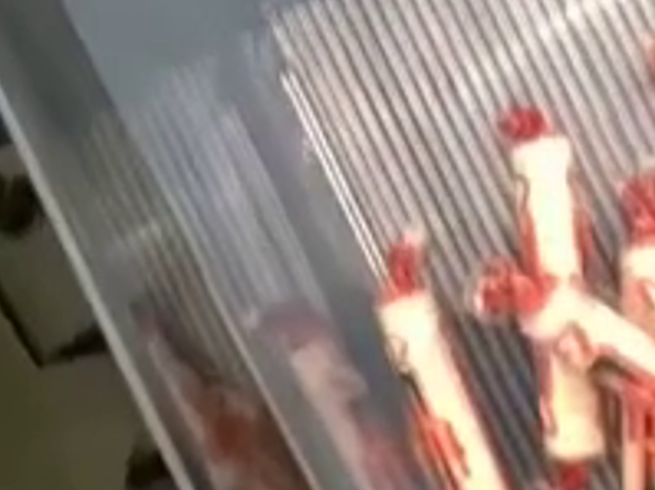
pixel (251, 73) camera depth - 23.0 centimeters
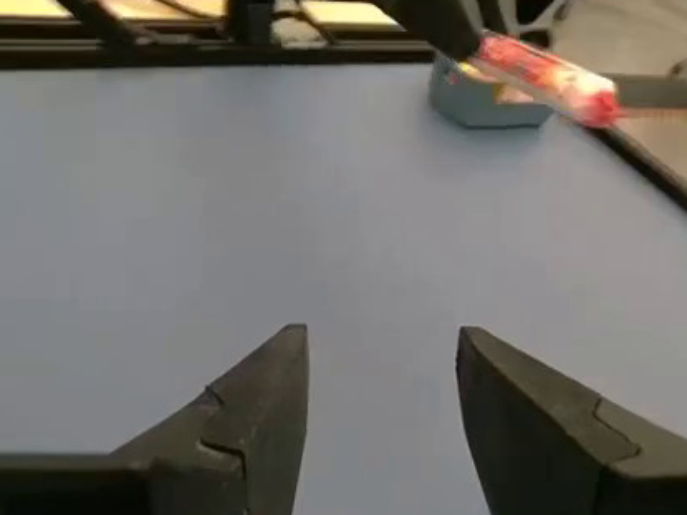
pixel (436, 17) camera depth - 18.1 centimeters
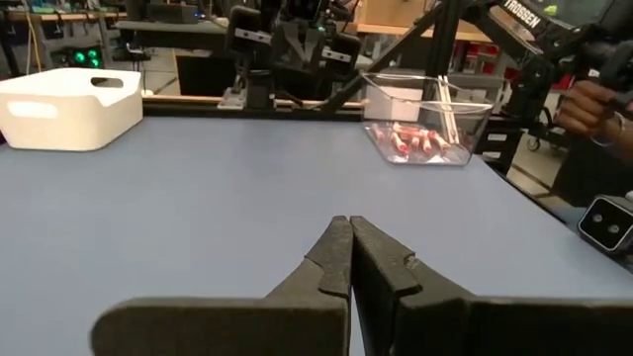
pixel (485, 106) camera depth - 43.5 centimeters
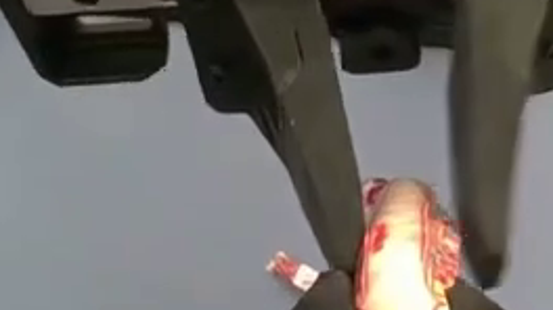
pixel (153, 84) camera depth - 47.3 centimeters
